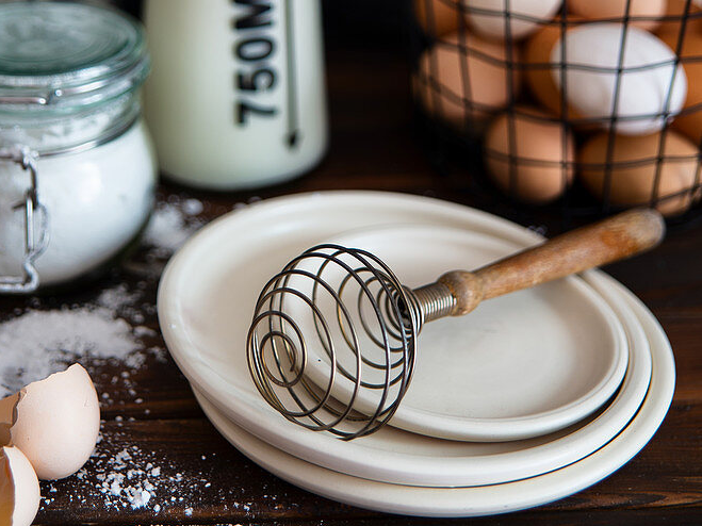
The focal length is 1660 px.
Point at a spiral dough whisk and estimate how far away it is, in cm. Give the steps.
Location: (379, 321)
Opposite edges: (249, 370), (662, 218)
Size in the image = sqrt((662 - 249)**2 + (370 - 218)**2) = 440 px
Real size ~ 17.5 cm
Distance = focal length * real size / size in the image = 1660 * 17.5 / 440 = 66.0 cm
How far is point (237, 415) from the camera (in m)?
0.634
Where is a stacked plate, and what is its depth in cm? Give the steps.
Location: (468, 378)
Opposite edges: (158, 297), (662, 421)
Size in the image = sqrt((662 - 158)**2 + (421 - 297)**2) = 519 px
Real size ~ 20.8 cm
Distance = focal length * real size / size in the image = 1660 * 20.8 / 519 = 66.5 cm
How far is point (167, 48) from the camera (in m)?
0.816
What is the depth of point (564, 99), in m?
0.769
